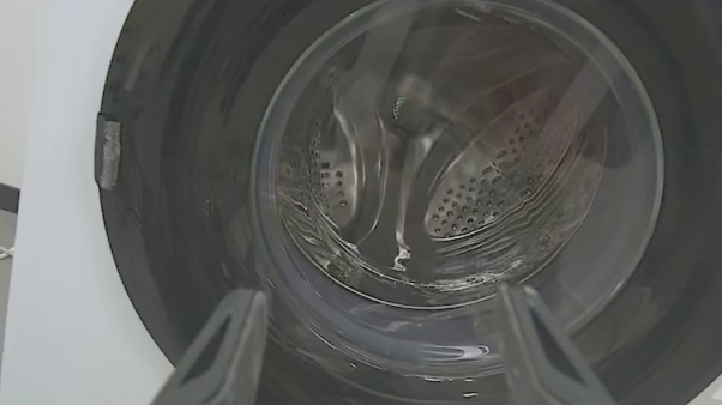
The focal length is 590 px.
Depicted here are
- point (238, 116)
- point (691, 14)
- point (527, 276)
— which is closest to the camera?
point (691, 14)

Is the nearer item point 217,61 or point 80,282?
point 217,61

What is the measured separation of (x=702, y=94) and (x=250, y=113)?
0.303 m

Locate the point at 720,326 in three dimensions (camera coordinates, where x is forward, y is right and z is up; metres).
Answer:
(0.423, 0.271, -0.093)

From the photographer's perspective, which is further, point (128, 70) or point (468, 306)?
point (468, 306)

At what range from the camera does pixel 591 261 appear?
0.490 m

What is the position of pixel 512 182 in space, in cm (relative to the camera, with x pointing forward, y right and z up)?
(48.9, 12.5, 1.6)

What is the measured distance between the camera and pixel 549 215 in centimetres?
49.5

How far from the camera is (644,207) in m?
0.437

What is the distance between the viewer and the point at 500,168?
484 mm

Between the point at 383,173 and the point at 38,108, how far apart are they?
0.253m

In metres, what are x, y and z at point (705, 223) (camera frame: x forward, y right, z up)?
(0.409, 0.246, -0.015)

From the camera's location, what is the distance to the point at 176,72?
391 millimetres

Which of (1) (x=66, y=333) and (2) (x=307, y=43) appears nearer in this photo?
(2) (x=307, y=43)

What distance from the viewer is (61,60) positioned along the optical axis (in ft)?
1.362

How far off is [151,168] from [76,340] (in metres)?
0.193

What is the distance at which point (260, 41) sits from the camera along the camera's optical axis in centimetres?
39.7

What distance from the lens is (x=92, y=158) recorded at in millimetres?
405

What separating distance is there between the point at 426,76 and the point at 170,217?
212 mm

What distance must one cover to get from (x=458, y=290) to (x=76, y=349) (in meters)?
0.336

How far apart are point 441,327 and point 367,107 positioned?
0.210 meters

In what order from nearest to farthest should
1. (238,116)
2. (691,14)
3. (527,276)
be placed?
(691,14), (238,116), (527,276)

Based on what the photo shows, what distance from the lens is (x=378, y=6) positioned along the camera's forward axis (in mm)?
399
